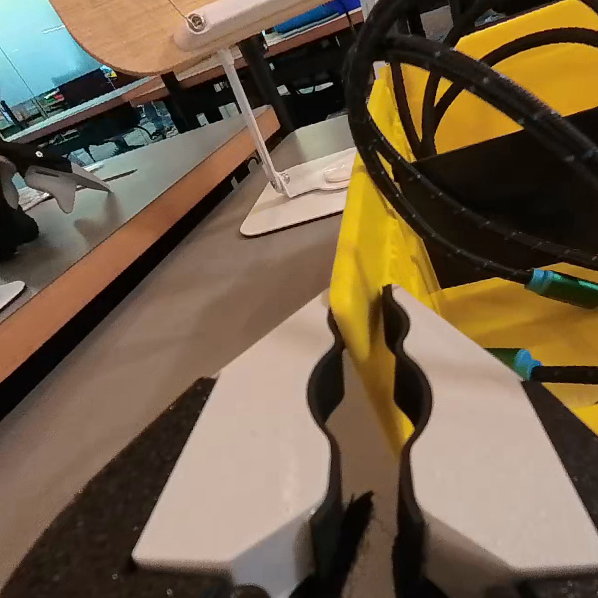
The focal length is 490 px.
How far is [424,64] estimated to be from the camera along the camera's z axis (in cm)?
12.1

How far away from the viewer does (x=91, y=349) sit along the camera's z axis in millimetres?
411

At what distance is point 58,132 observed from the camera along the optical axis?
2.565 metres

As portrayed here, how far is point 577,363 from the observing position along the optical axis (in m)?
0.190

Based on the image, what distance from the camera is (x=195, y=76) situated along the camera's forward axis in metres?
1.988

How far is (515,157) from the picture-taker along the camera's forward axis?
21.4cm
